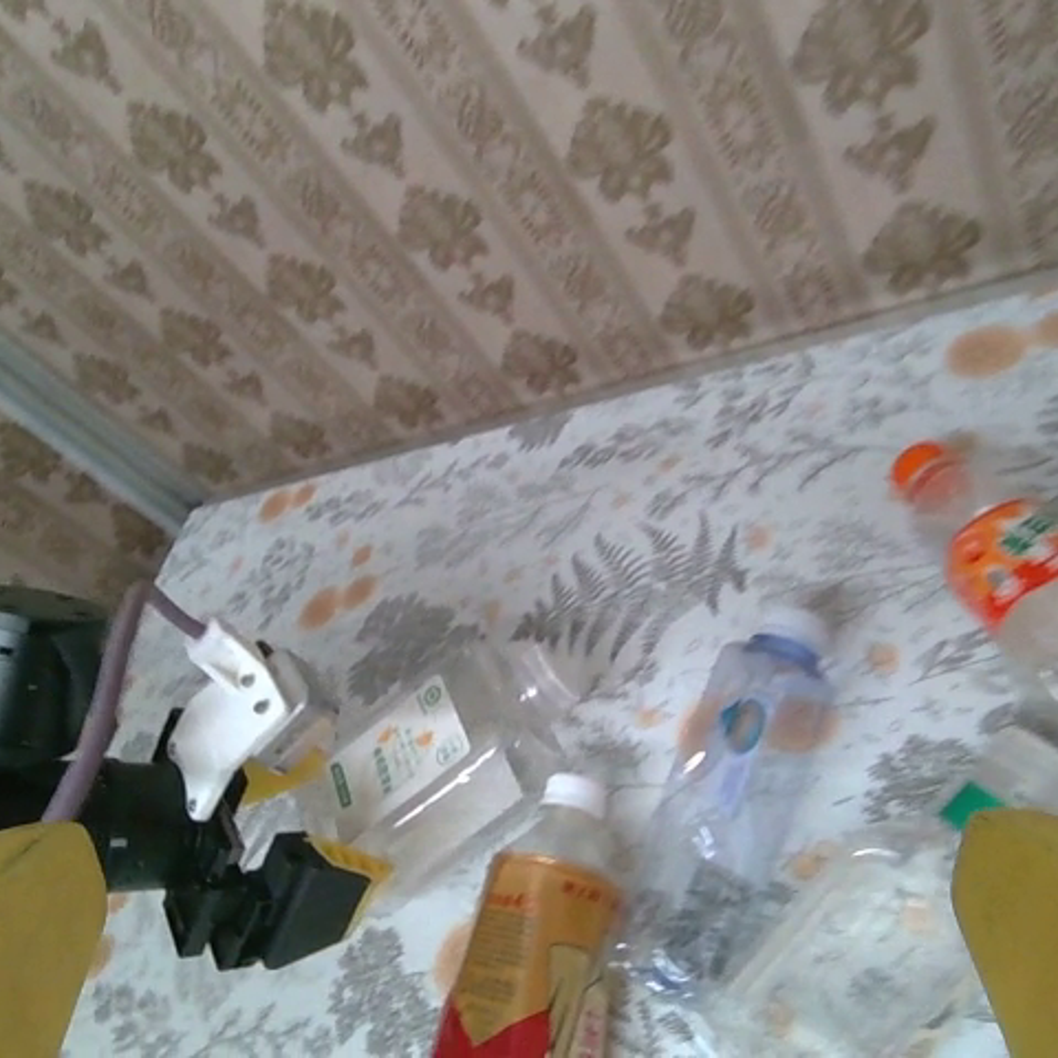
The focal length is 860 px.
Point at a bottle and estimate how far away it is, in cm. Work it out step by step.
Pixel: (527, 992)
Edge pixels: (476, 912), (614, 927)
Span in pixels = √((614 - 476)² + (927 - 912)²) = 139 px
True span ≈ 6.1 cm
Distance = focal length · true span / span in pixels = 860 · 6.1 / 139 = 37.7 cm
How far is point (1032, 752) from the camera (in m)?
0.313
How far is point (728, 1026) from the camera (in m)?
0.347
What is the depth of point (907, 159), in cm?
48.7
